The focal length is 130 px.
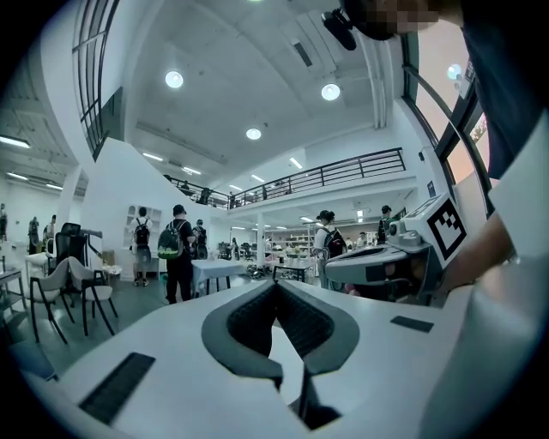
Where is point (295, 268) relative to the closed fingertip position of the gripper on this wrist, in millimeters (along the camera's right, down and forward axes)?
(326, 762, 1813)

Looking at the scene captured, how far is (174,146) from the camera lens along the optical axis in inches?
217.64

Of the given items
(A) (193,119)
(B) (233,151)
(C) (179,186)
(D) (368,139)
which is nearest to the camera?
(D) (368,139)

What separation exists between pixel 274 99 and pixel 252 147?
277.7 cm

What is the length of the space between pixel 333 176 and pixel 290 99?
329.1 cm

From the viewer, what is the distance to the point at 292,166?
7.462 m

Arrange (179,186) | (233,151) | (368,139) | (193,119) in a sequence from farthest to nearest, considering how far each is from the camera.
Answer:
1. (233,151)
2. (179,186)
3. (193,119)
4. (368,139)

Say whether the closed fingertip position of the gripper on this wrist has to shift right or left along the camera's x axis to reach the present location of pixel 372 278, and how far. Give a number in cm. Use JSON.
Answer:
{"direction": "right", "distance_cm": 10.6}

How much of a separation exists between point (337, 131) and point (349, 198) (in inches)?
104.67

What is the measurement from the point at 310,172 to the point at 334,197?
1470 millimetres

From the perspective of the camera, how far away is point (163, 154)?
5.859 m

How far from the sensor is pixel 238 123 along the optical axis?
15.890 feet

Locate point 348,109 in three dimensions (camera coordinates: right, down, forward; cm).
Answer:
(291.1, -419.2, 378.6)

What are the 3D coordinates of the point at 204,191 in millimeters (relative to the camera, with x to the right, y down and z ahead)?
(-3607, -1296, 6228)

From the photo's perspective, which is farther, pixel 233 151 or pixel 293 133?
pixel 233 151

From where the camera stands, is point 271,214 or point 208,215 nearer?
point 208,215

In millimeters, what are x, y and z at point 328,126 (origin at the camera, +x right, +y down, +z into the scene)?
(2177, -3578, 4321)

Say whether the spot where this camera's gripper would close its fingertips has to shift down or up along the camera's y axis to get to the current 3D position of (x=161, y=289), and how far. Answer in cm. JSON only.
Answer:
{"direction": "down", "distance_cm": 152.4}

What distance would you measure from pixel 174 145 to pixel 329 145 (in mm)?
7643

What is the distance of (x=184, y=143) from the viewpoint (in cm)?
543.6

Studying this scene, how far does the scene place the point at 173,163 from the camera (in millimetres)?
6581

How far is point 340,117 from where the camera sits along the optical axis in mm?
4011

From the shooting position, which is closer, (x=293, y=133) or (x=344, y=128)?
(x=344, y=128)

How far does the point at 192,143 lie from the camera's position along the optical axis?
5.662 metres

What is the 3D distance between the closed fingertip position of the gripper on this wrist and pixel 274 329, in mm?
710

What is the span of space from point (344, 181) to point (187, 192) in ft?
21.808

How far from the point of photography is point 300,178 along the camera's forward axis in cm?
500.3
